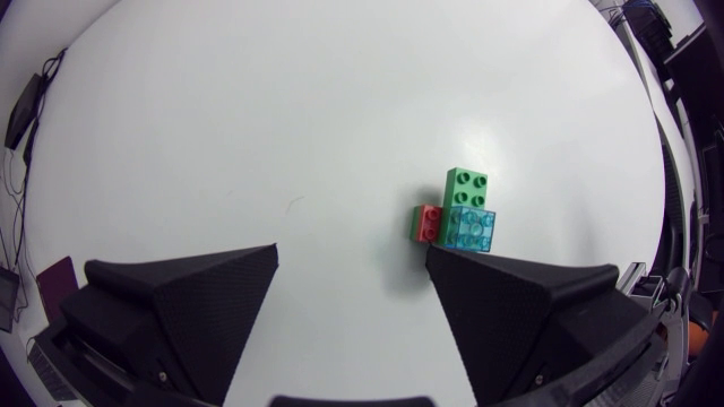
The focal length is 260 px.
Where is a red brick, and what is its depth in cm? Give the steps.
Position in the image: (427, 222)
Opposite edges: (423, 242), (429, 205)
Size in the image = √((429 − 423)² + (242 − 205)²) = 37 px
Real size ≈ 3.2 cm
Depth = focal length × real size ÷ size in the image = 260 × 3.2 ÷ 37 = 22.5 cm
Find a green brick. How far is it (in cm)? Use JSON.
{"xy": [468, 185], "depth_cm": 18.9}
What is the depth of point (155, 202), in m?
0.225
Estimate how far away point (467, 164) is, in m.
0.246
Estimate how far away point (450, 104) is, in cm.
25.5
